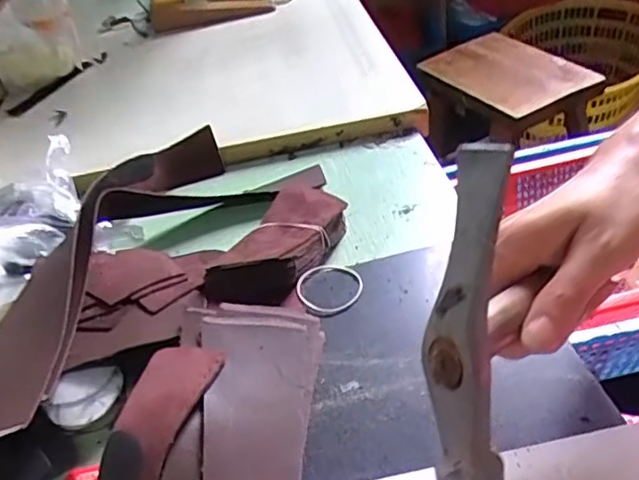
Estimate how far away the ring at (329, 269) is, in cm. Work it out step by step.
Endpoints: (295, 290), (363, 290)
Physical span ≈ 5.3 cm
Span in pixels = 363 - 295 = 68 px
Focal length ≈ 580 px
Distance = focal length × physical span / span in pixels = 580 × 5.3 / 68 = 45.2 cm
